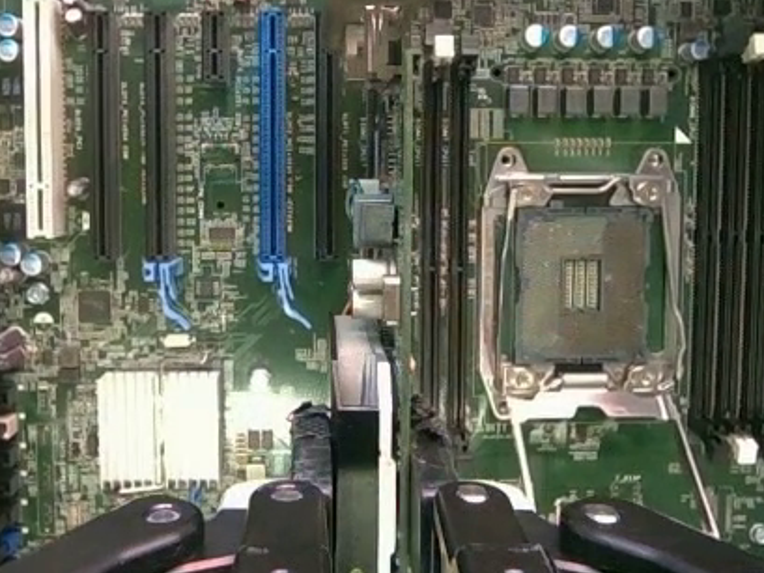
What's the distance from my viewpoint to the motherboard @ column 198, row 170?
About 27.2 centimeters
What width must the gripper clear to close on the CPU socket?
About 7.5 centimeters
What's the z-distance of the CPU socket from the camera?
About 27.5 centimeters
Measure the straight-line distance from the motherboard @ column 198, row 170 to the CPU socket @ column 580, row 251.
About 14.5 centimeters
